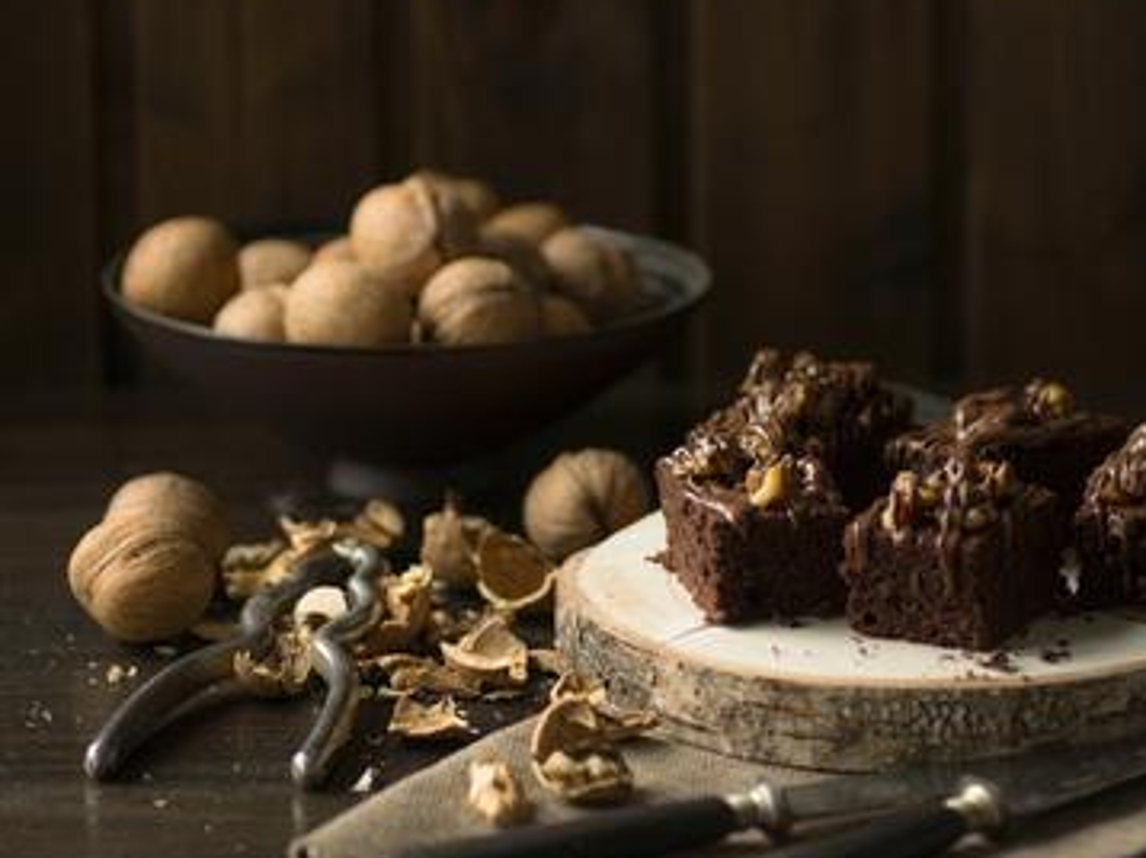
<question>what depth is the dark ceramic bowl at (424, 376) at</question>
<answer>~136 centimetres</answer>
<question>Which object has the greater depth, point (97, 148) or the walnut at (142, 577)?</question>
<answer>Point (97, 148)</answer>
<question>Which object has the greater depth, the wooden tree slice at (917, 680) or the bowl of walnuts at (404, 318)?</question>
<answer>The bowl of walnuts</answer>
